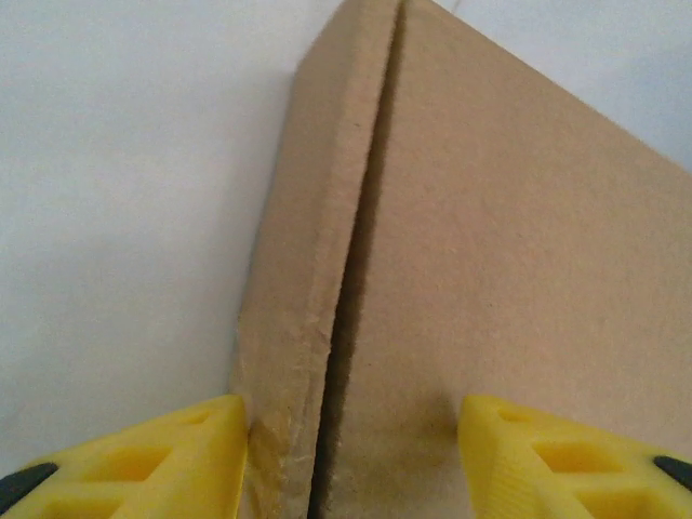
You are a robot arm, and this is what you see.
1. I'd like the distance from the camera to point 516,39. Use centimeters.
19.2 centimeters
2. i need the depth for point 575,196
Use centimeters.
12.2 centimeters
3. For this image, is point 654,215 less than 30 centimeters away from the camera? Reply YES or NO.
YES
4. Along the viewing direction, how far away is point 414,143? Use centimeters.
9.5 centimeters
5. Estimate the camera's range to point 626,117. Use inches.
9.2 inches
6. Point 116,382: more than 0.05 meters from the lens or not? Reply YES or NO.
YES
